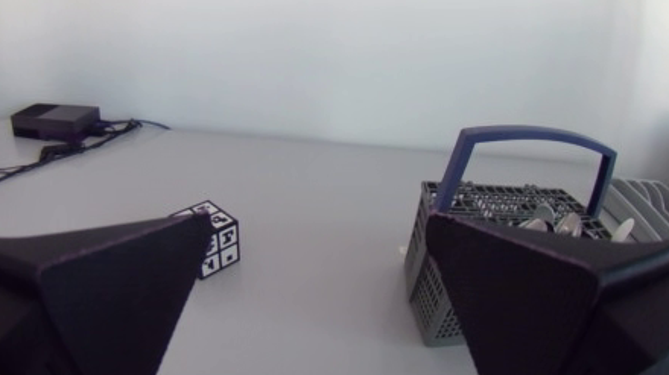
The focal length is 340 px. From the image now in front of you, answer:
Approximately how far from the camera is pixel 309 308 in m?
0.359

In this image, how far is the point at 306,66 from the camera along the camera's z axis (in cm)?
71.5

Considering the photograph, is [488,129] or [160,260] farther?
[488,129]

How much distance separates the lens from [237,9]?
647mm

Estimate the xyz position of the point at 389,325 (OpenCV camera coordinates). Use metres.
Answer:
(0.059, 0.149, 0.346)

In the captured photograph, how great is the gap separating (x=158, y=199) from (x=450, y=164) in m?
0.428

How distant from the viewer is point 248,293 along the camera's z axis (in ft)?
1.196

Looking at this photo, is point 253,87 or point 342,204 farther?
point 253,87

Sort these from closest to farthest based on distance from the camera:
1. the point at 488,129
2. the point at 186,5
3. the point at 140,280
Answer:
the point at 140,280, the point at 488,129, the point at 186,5

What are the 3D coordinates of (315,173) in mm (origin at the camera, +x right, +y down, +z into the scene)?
(-35, -25, 643)

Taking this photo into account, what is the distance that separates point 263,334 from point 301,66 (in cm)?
57.2

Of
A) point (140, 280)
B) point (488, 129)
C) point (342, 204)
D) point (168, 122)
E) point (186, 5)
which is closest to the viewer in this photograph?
point (140, 280)

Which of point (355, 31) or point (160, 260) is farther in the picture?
point (355, 31)

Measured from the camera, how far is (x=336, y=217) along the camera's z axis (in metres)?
0.522

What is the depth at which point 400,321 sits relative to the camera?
0.353 metres

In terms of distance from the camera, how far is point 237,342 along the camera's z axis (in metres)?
0.304

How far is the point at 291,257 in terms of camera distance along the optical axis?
0.429 m

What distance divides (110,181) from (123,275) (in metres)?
0.569

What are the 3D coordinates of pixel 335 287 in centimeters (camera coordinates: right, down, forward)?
(0.2, 11.8, 39.2)

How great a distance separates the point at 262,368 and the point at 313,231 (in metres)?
0.231

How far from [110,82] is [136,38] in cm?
14.0

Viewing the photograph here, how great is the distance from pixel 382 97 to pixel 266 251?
472 millimetres

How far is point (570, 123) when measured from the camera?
805 mm
